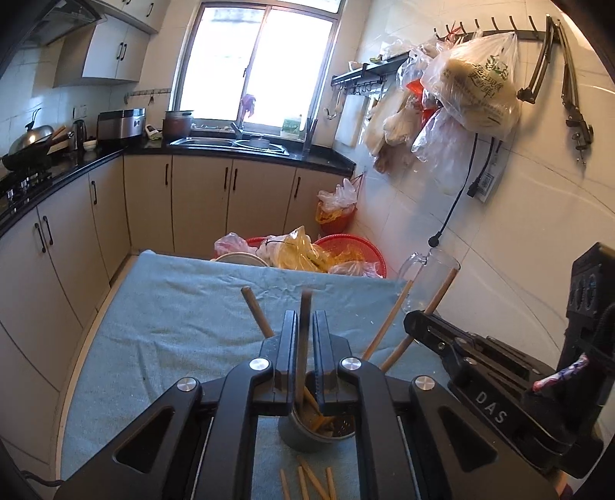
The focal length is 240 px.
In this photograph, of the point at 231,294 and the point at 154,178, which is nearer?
the point at 231,294

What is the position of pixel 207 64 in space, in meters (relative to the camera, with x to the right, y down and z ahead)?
(-0.770, -1.509, 1.275)

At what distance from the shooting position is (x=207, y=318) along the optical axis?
14.03 inches

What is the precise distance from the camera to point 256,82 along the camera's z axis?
1.446 m

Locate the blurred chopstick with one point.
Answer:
(305,307)

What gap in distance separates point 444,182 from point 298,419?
675mm

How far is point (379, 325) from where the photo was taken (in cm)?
44.3

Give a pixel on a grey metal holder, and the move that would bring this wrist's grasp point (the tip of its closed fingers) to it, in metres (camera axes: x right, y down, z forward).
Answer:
[307,434], offset (0.002, 0.127, 0.040)

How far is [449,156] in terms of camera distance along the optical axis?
55.2 cm

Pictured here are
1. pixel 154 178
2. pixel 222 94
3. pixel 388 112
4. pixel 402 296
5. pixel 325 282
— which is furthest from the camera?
pixel 222 94

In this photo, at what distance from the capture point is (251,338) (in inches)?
13.78

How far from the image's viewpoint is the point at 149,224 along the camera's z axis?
130.3cm

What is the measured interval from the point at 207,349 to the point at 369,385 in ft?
1.011

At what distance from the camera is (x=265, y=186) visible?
131.4 cm

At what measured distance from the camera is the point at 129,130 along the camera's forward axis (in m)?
0.954

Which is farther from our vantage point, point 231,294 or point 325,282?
point 325,282

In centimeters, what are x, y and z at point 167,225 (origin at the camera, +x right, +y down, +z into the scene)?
(-89.4, -20.1, 133.3)

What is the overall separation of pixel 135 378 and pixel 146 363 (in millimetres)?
30

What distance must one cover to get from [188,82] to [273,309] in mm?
1934
